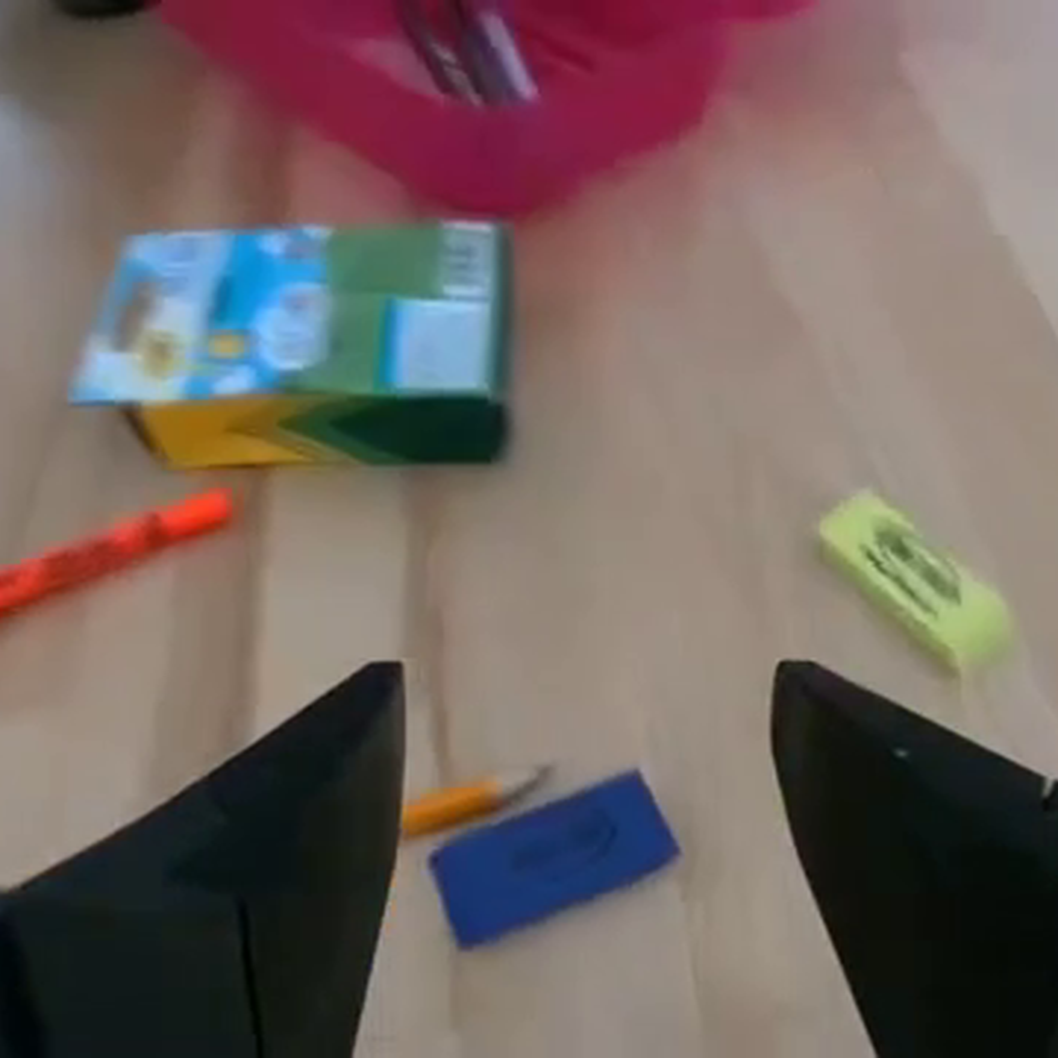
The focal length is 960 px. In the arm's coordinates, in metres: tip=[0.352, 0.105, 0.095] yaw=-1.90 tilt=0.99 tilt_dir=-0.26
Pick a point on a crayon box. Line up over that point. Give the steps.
Crayon box: pixel (310, 348)
Where the gripper would land: (597, 923)
Gap right in the picture: about -0.068 m
Gap up in the picture: about 0.143 m
Picture right, in the arm's axes = (cos(yaw), sin(yaw)) = (cos(-1.90), sin(-1.90)) = (-0.323, -0.946)
Picture up, in the arm's axes = (-sin(yaw), cos(yaw)) = (0.946, -0.323)
Move = gap right * picture right + gap up * picture up = -0.068 * (-0.323, -0.946) + 0.143 * (0.946, -0.323) = (0.157, 0.018) m
New position = tip + move = (0.352, 0.105) + (0.157, 0.018) = (0.509, 0.123) m
Distance to move = sqrt(0.157^2 + 0.018^2) = 0.158 m
Already lined up (within 0.02 m)? 0.158 >= 0.02, so no
